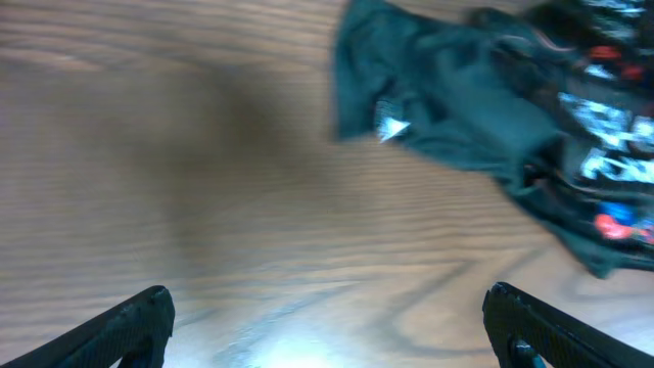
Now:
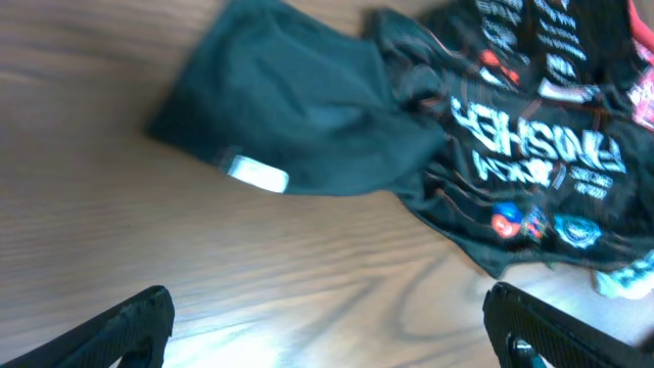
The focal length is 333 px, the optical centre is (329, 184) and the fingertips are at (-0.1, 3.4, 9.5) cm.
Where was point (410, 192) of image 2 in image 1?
[509, 176]
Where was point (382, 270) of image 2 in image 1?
[476, 254]
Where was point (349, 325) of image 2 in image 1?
[442, 300]
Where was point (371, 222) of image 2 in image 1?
[468, 205]
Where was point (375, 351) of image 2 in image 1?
[465, 328]
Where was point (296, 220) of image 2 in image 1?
[398, 196]
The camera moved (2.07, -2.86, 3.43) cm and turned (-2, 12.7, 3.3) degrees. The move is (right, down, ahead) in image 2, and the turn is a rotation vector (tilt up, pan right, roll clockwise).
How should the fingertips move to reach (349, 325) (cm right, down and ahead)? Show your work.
Same point in image 1: (442, 300)
Lens distortion: small
Without the rotation = (442, 300) rotated by (2, -12.7, -3.3) degrees = (369, 278)
Parallax in y = 278 - 325 = -47 px
Pixels from centre = 278 - 184 = 94 px
Depth = (focal length · move down - pixels from centre · move ahead) / parallax = (333 · (-2.86) - 94 · 3.43) / (-47) = (-952.38 - 322.42) / (-47) = -1274.8 / (-47) = 27.1 cm
Right of the camera = (x - centre x) · depth / focal length = (349 - 329) · 27.1 / 333 = 1.6 cm
Down from the camera = (y - centre y) · depth / focal length = (325 - 184) · 27.1 / 333 = 11.5 cm
From the fingertips = (right, down, depth) - fingertips = (1.6, 11.5, 27.1) - (-0.1, 3.4, 9.5) = (1.7, 8.1, 17.6) cm
Between the fingers? no
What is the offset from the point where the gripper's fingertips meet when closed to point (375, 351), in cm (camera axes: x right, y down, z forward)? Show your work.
Same point in image 1: (465, 328)
Lens distortion: small
Without the rotation = (465, 328) rotated by (2, -12.7, -3.3) degrees = (391, 300)
Parallax in y = 300 - 351 = -51 px
Pixels from centre = 300 - 184 = 116 px
Depth = (focal length · move down - pixels from centre · move ahead) / parallax = (333 · (-2.86) - 116 · 3.43) / (-51) = (-952.38 - 397.88) / (-51) = -1350.26 / (-51) = 26.5 cm
Right of the camera = (x - centre x) · depth / focal length = (375 - 329) · 26.5 / 333 = 3.7 cm
Down from the camera = (y - centre y) · depth / focal length = (351 - 184) · 26.5 / 333 = 13.3 cm
From the fingertips = (right, down, depth) - fingertips = (3.7, 13.3, 26.5) - (-0.1, 3.4, 9.5) = (3.8, 9.9, 17.0) cm
Between the fingers? no
